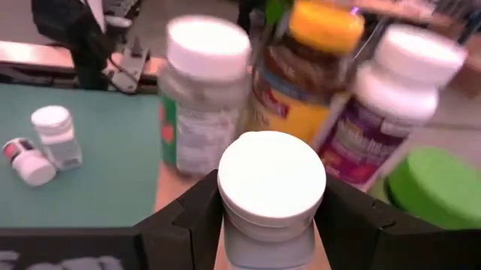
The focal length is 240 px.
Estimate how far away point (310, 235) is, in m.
0.093
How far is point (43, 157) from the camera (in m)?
0.331
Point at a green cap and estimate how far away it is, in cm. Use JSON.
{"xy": [440, 187], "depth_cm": 11.8}
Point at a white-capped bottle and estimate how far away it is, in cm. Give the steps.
Pixel: (271, 199)
Endpoints: (222, 200), (322, 200)
Size in the image = 322 − 222 = 100 px
True size ≈ 3.2 cm
Depth = focal length × true size / size in the image = 240 × 3.2 / 100 = 7.7 cm
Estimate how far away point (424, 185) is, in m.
0.118
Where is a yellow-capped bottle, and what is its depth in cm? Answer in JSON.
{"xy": [316, 67], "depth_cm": 15.7}
